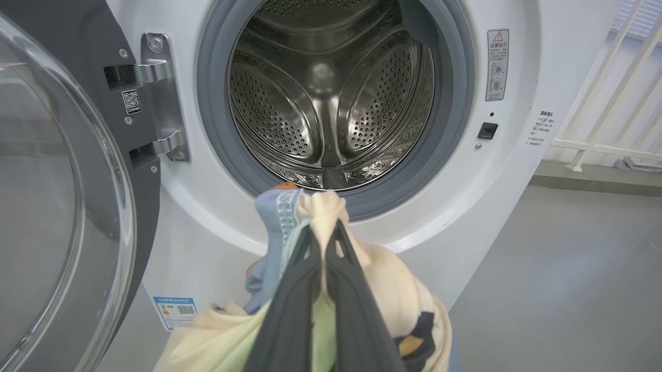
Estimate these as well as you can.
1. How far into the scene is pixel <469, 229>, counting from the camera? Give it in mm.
approximately 387 mm
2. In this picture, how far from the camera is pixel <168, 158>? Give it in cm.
approximately 28.5 cm
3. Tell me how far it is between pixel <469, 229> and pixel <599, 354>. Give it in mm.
approximately 498 mm
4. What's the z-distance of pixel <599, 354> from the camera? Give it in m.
approximately 0.510 m
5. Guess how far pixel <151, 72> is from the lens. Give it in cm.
approximately 22.5 cm
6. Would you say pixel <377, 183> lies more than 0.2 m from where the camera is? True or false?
true
